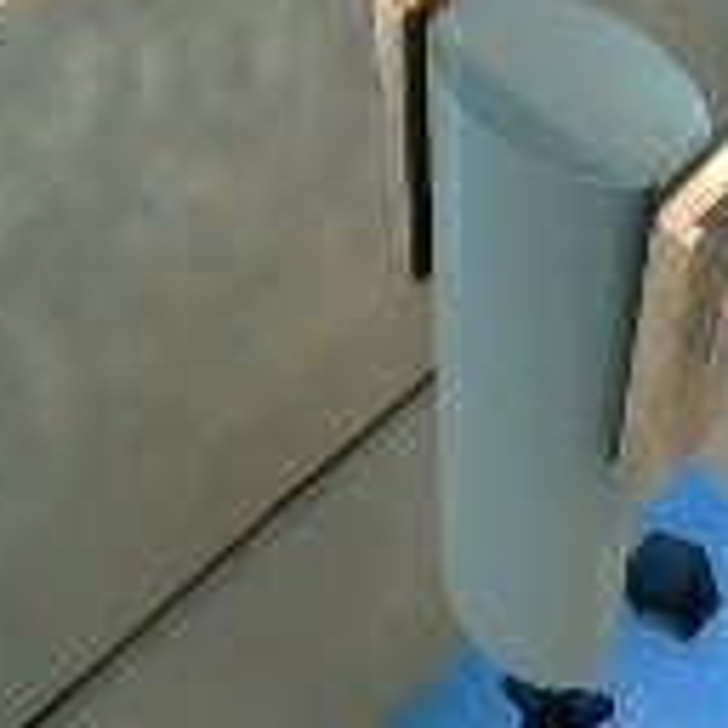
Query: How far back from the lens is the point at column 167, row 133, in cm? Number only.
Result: 44.9
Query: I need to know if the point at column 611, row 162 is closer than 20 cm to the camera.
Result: yep
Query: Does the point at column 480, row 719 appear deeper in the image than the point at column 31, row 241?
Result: nope
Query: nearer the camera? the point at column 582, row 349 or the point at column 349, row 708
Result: point at column 582, row 349
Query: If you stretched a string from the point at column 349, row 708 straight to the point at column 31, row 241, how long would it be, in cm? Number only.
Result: 21.2
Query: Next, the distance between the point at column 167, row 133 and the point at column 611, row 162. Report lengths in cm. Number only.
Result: 35.4
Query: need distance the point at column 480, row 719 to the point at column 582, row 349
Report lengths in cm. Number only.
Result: 23.8
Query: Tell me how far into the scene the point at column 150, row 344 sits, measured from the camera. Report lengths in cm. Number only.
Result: 44.5
